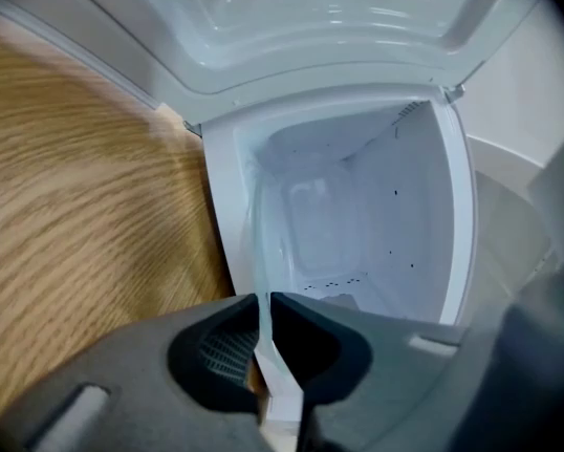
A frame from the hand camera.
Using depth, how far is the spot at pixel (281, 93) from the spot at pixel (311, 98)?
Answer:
0.023 meters
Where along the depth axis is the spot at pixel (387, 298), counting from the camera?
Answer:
0.250 meters
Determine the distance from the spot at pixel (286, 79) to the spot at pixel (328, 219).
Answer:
0.325 meters
